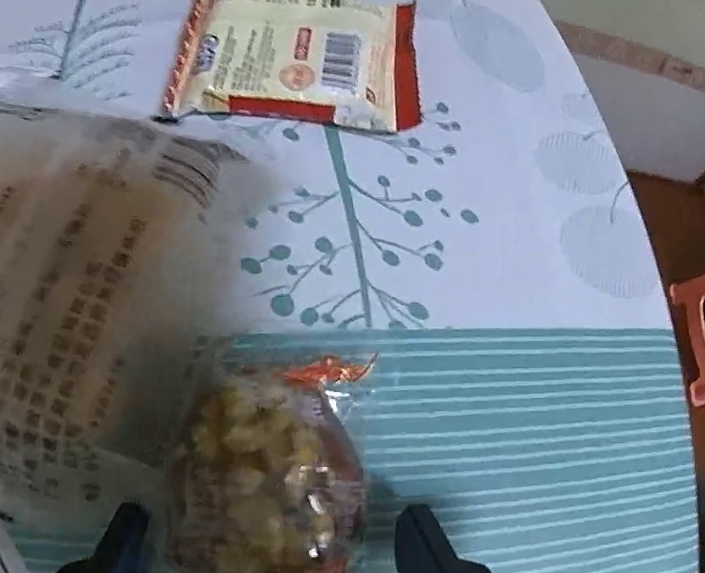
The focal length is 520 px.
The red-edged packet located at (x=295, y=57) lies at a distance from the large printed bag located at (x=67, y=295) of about 11.0 cm.
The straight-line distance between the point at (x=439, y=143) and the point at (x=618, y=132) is 95.9 cm.
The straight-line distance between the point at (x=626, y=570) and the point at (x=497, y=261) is 10.5 cm.
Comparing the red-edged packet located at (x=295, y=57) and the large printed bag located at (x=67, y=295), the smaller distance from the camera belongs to the large printed bag.
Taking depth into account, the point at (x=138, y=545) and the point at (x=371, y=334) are 8.2 cm apart.
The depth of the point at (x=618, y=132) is 93.0 cm.
